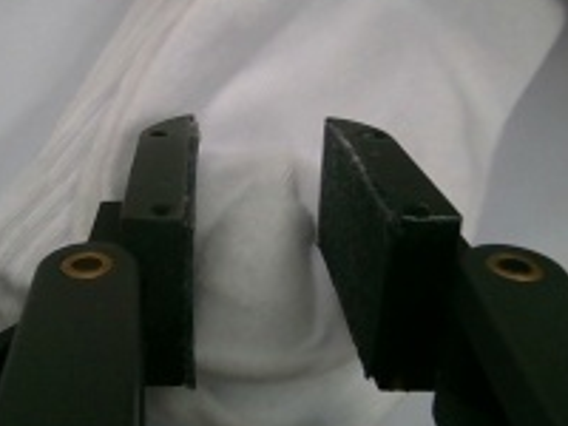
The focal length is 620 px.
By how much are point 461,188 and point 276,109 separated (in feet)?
0.141

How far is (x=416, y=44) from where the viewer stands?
0.483ft

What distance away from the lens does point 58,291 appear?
6.3 cm

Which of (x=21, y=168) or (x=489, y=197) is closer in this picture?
(x=21, y=168)

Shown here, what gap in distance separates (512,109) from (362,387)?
0.093 m

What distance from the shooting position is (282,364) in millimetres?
99

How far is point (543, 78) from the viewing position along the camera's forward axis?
0.175 meters

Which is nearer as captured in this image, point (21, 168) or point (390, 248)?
point (390, 248)

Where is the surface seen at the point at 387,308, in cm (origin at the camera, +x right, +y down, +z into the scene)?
(1.2, 1.1, 7.6)

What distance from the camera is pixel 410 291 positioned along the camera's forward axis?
0.076m

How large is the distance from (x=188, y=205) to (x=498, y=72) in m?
0.108

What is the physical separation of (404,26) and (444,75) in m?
0.015

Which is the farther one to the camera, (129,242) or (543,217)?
(543,217)

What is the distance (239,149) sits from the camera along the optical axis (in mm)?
112

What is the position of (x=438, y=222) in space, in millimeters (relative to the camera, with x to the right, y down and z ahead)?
(17, 1, 74)

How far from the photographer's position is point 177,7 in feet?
0.377

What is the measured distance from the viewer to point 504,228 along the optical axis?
14.6 cm

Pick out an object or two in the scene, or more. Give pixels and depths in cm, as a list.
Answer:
- sock (336, 4): 13.7 cm
